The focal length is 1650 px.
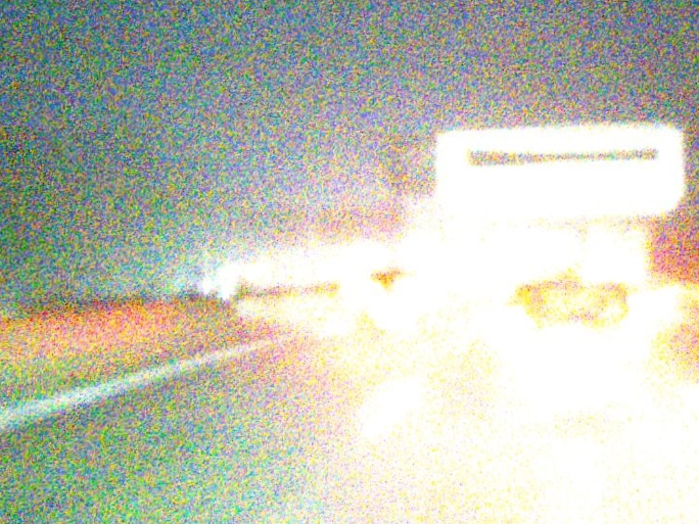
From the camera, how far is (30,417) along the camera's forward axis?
716 inches

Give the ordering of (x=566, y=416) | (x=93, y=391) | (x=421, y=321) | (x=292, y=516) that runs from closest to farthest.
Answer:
1. (x=292, y=516)
2. (x=566, y=416)
3. (x=93, y=391)
4. (x=421, y=321)

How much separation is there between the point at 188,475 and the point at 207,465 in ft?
1.90

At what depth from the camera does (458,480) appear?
1256 cm

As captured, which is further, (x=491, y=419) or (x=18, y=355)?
(x=18, y=355)

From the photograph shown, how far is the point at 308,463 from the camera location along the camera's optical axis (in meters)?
13.3

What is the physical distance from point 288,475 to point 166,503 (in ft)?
5.14

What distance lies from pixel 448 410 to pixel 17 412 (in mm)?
5385

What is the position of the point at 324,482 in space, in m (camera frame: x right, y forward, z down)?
(-0.18, 12.00, 1.52)

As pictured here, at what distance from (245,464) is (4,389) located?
8.64m

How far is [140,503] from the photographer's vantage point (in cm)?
1121

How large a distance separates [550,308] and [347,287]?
18.2 m

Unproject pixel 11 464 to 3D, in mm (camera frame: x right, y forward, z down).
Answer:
(-2644, 13414, 1524)

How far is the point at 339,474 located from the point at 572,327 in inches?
123

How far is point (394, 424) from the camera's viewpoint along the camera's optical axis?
17.4 metres

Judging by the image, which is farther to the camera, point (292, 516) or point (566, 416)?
point (566, 416)

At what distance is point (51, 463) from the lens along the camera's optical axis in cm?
1350

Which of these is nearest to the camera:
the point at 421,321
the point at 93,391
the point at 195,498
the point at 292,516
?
the point at 292,516

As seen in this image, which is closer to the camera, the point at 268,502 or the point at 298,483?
the point at 268,502

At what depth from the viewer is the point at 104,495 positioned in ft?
37.0

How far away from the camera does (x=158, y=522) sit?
33.8ft

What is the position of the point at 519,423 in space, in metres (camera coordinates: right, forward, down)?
(1.54, 14.87, 1.39)

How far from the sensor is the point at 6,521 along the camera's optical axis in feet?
33.1
